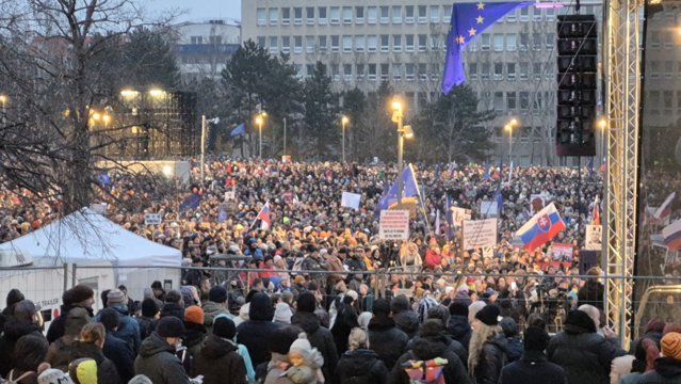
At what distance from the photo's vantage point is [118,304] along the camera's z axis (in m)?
13.1

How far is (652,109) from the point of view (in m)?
21.4

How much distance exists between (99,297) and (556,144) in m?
9.42

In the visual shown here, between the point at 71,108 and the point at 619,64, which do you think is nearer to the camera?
the point at 619,64

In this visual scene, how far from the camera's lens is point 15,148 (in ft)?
51.8

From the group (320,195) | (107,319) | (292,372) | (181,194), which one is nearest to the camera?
(292,372)

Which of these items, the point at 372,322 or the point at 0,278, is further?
the point at 0,278

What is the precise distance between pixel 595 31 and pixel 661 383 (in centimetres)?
1498

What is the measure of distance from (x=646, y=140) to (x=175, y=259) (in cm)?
732

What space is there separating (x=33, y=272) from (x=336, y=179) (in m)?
49.9

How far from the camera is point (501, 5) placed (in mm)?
28734

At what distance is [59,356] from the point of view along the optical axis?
10289mm

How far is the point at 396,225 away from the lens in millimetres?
29625

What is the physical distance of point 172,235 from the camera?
34750 mm

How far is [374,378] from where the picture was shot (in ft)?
33.6

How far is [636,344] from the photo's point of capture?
10.9m

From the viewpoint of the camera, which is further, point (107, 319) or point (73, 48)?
point (73, 48)

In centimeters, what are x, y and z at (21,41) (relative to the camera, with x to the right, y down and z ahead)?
(-411, -195, 1875)

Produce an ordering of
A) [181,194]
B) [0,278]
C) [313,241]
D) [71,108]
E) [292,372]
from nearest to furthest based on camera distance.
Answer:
[292,372], [0,278], [71,108], [313,241], [181,194]

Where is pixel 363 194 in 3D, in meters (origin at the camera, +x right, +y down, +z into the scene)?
(0.98, 0.11, 60.91)

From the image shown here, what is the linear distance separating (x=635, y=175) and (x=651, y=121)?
105 centimetres

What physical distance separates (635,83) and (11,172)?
940 centimetres

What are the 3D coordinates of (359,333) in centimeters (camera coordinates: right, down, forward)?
(14, 101, 1040)
